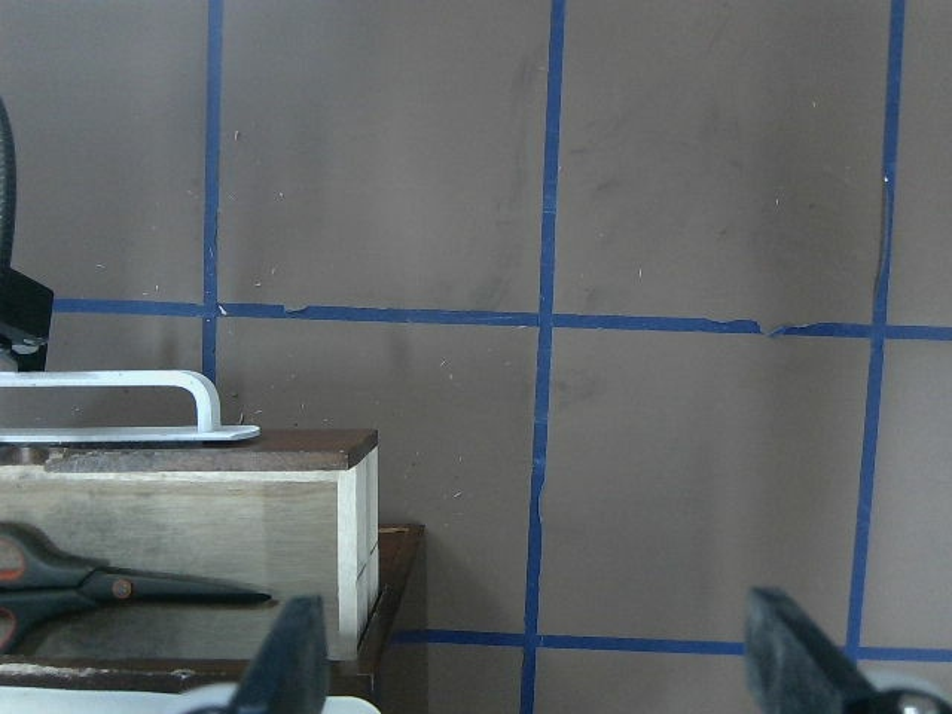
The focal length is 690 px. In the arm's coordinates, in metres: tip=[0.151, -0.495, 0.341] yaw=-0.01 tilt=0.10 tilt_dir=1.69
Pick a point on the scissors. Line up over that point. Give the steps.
Scissors: pixel (48, 583)
Spot straight below the gripper: (507, 436)
Error right in the picture ≈ -0.231 m
Error up in the picture ≈ -0.049 m
Picture right, in the arm's axes = (cos(yaw), sin(yaw)) = (cos(-0.01), sin(-0.01)) = (1.000, -0.010)
Picture up, in the arm's axes = (-sin(yaw), cos(yaw)) = (0.010, 1.000)
Move = error right × picture right + error up × picture up = -0.231 × (1.000, -0.010) + (-0.049) × (0.010, 1.000) = (-0.231, -0.047) m
New position = tip + move = (0.151, -0.495) + (-0.231, -0.047) = (-0.080, -0.542) m
Length of the move = √((-0.231)² + (-0.047)²) = 0.236 m
Lined up already (within 0.02 m)? 0.236 ≥ 0.02, so no
